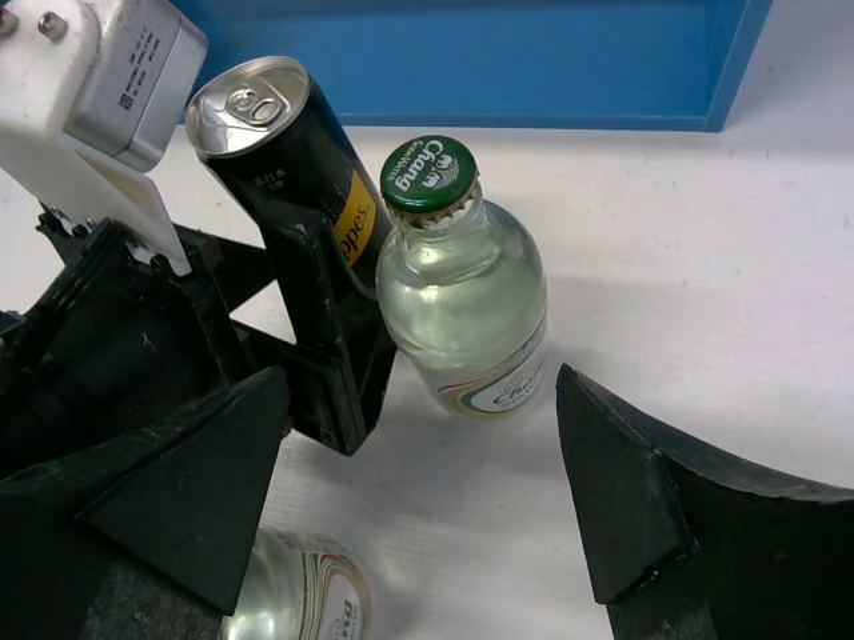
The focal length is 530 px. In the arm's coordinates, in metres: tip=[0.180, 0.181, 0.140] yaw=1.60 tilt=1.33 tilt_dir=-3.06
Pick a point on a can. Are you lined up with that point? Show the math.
Can: pixel (264, 130)
Where the gripper would land if lowered vertically: (486, 466)
Offset right in the image ≈ -0.058 m
Offset up in the image ≈ 0.097 m
Image right, in the arm's axes = (cos(yaw), sin(yaw)) = (cos(1.60), sin(1.60)) = (-0.029, 1.000)
Image up, in the arm's axes = (-sin(yaw), cos(yaw)) = (-1.000, -0.029)
Move = offset right * image right + offset up * image up = -0.058 * (-0.029, 1.000) + 0.097 * (-1.000, -0.029) = (-0.095, -0.061) m
Target = tip + move = (0.180, 0.181) + (-0.095, -0.061) = (0.085, 0.120) m
Distance to move = sqrt((-0.095)^2 + (-0.061)^2) = 0.113 m
Lined up (within 0.02 m)? 0.113 >= 0.02, so no
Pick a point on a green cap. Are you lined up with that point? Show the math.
Green cap: pixel (429, 176)
Where the gripper would land if lowered vertically: (486, 466)
Offset right in the image ≈ 0.008 m (measured parallel to the ground, though from here the point appears left of the landing spot)
Offset up in the image ≈ 0.048 m
Image right, in the arm's axes = (cos(yaw), sin(yaw)) = (cos(1.60), sin(1.60)) = (-0.029, 1.000)
Image up, in the arm's axes = (-sin(yaw), cos(yaw)) = (-1.000, -0.029)
Move = offset right * image right + offset up * image up = 0.008 * (-0.029, 1.000) + 0.048 * (-1.000, -0.029) = (-0.048, 0.007) m
Target = tip + move = (0.180, 0.181) + (-0.048, 0.007) = (0.132, 0.188) m
Distance to move = sqrt((-0.048)^2 + 0.007^2) = 0.049 m
Lined up (within 0.02 m)? 0.049 >= 0.02, so no
